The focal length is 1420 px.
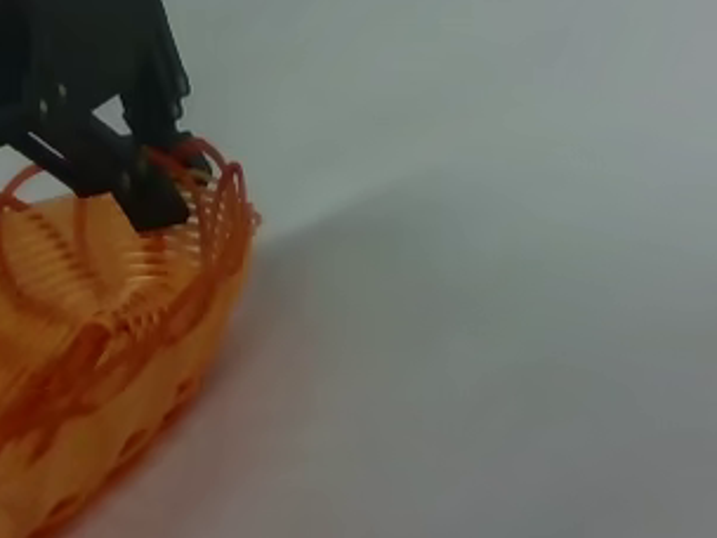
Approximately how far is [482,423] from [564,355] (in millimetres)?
34

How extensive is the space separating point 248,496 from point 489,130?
0.182 m

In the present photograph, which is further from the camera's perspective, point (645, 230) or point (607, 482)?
point (645, 230)

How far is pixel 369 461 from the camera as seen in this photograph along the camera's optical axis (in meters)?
0.388

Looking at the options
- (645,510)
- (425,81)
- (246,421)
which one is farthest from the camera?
(425,81)

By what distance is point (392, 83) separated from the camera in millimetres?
546

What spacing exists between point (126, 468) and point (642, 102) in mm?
225

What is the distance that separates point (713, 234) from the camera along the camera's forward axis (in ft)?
1.450

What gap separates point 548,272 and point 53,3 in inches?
6.67

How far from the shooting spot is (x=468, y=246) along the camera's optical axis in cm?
45.6

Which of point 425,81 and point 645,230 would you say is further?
point 425,81

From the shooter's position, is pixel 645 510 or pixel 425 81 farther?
pixel 425 81

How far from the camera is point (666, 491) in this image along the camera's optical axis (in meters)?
0.364

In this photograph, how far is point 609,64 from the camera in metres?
0.530

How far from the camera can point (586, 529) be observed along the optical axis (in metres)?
0.359

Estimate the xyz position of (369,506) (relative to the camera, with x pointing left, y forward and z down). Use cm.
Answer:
(-0.3, 37.6, 6.1)

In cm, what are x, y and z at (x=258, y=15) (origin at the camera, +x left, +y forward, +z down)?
(4.3, 61.2, -11.0)

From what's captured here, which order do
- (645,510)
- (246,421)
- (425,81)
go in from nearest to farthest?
(645,510) → (246,421) → (425,81)

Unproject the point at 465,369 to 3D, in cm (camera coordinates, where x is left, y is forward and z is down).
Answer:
(-3.0, 41.1, 2.8)

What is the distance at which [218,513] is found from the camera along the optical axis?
382 millimetres

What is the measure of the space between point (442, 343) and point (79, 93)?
128mm

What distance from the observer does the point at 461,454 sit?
0.385 m
